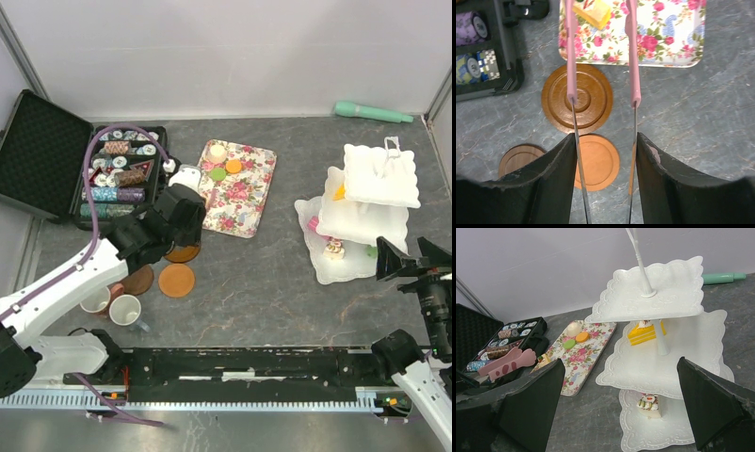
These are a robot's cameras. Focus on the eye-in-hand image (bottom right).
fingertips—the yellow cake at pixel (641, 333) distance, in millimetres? 249 millimetres
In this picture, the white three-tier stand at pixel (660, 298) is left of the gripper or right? right
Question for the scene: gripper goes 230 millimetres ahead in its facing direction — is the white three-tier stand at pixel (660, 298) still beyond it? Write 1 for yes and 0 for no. 0
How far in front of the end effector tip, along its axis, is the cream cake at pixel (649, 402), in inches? 3.0 inches
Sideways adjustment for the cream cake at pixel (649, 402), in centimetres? right 5.5 centimetres
